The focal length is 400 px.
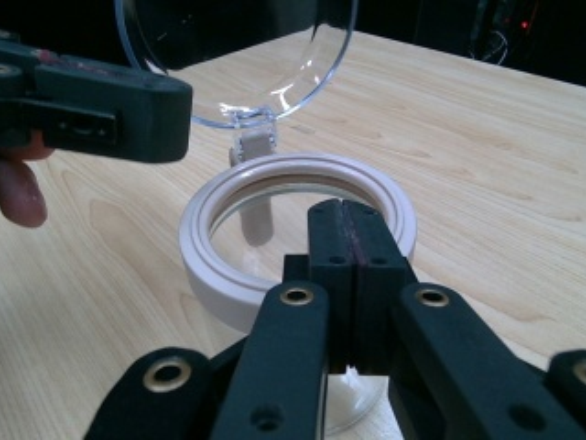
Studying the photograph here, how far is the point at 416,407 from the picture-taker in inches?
2.62

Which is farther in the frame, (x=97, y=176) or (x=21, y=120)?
(x=97, y=176)

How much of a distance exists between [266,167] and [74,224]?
191 mm

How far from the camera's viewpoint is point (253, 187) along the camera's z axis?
0.523 ft

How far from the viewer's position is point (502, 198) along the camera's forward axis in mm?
279

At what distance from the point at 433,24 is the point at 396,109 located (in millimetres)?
1128

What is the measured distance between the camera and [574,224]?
254 millimetres

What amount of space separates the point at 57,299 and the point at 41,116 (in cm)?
15.6

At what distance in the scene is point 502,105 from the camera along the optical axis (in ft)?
1.28

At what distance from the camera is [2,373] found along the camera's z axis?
199 mm

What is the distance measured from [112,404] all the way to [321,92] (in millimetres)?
419

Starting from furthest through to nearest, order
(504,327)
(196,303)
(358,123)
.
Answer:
(358,123)
(196,303)
(504,327)

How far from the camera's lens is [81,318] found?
8.70 inches

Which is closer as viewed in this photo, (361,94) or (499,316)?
(499,316)

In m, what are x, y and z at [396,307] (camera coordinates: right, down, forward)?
(0.019, 0.016, 0.073)

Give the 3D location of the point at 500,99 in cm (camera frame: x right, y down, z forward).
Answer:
(21.3, -12.3, 39.8)

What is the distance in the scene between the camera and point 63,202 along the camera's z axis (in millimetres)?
304
